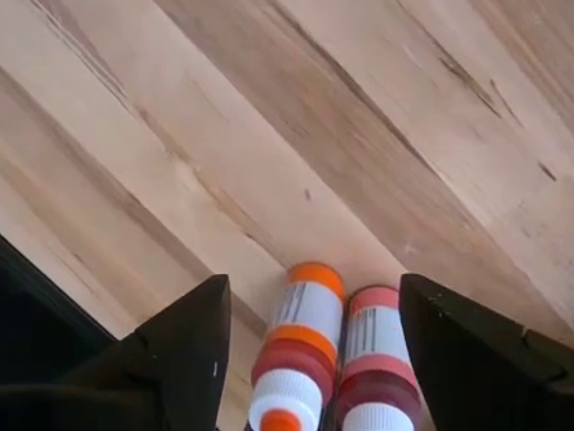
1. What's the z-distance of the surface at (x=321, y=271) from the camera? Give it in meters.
0.238m from the camera.
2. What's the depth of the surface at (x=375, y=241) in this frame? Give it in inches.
Maybe 9.2in.
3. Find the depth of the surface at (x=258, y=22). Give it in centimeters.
Maybe 20.4cm.
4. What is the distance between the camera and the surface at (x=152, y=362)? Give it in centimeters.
That's 6.3cm.
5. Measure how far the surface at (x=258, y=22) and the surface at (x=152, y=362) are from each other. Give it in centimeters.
Looks like 17.8cm.
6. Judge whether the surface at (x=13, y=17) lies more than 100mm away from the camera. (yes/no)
yes
